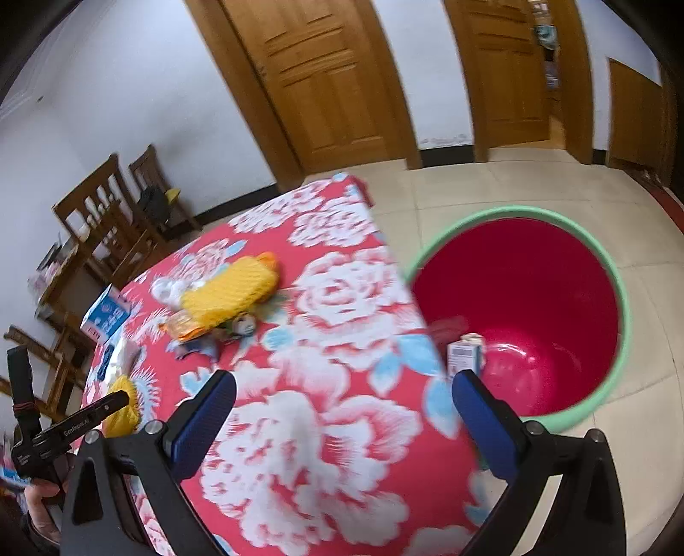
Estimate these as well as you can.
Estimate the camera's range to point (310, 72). around 1.229 m
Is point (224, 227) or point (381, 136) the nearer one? point (224, 227)
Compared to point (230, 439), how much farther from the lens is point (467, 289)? around 0.167 m
